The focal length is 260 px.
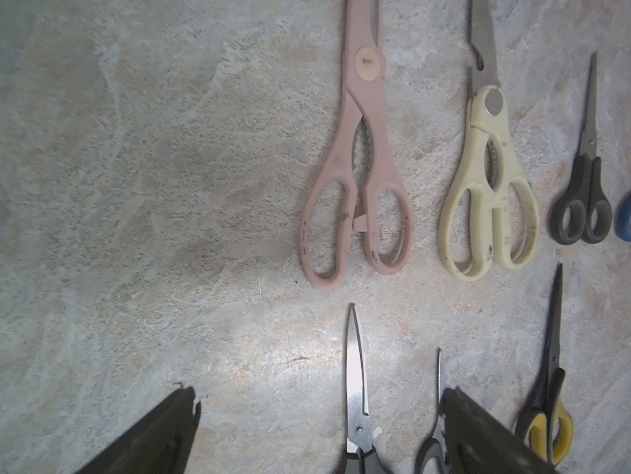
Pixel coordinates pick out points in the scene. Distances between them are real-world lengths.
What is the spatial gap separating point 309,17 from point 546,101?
7.13 inches

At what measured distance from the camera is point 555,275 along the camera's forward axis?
214 mm

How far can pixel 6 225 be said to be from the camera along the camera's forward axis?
4.95 inches

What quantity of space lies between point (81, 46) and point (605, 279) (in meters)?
0.399

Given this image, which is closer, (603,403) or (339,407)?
(339,407)

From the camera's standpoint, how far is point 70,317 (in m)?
0.134

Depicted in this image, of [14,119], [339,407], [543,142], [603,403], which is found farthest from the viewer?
[603,403]

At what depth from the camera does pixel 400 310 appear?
7.07 inches

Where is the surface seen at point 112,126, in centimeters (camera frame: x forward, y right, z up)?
(13.3, -9.8, 5.0)

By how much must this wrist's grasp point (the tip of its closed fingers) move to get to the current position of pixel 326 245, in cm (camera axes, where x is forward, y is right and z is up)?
(7.0, 0.5, 4.9)

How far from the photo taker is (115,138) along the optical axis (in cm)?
13.4

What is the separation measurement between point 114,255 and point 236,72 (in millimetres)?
108

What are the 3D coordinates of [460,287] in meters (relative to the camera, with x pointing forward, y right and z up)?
(0.191, 0.107, -0.035)

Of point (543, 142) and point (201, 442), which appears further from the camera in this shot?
point (543, 142)

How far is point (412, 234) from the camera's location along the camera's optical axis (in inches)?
6.53

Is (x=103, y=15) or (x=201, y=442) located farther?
(x=201, y=442)

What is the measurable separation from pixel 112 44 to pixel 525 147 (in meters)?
0.261

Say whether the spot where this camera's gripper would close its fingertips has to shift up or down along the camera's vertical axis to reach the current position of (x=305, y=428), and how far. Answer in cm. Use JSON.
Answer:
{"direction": "down", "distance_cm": 6.3}

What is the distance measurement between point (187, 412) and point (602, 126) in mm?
332

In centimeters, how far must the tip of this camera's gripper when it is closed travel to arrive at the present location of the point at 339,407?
9.8

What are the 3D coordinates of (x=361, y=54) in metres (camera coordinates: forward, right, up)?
(0.151, 0.026, 0.094)

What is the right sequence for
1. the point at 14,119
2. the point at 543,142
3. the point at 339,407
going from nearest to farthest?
the point at 14,119
the point at 339,407
the point at 543,142

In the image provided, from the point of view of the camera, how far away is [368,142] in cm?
15.9

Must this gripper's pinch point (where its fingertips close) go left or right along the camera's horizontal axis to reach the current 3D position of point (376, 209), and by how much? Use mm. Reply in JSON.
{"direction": "right", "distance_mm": 35}

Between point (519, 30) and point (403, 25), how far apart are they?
9.1cm

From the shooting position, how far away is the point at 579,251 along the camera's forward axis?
0.717 ft

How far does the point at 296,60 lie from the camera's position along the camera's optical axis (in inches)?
5.95
